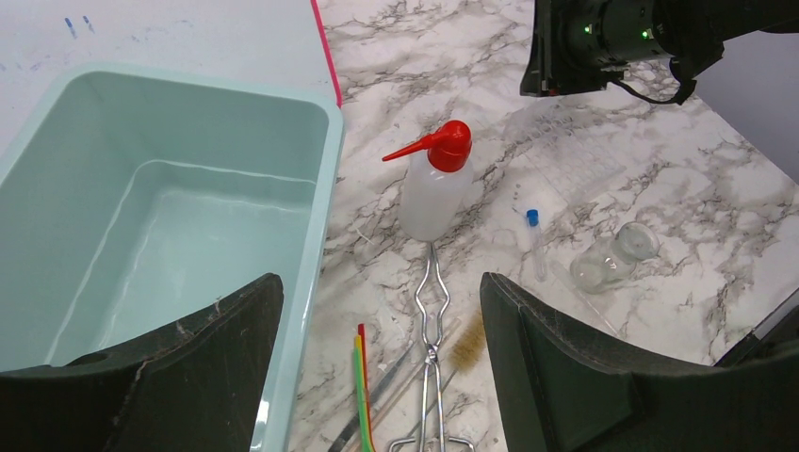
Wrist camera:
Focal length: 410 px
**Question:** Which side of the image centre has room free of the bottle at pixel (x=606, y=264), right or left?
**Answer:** left

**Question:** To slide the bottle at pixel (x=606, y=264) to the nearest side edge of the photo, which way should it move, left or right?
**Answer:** right

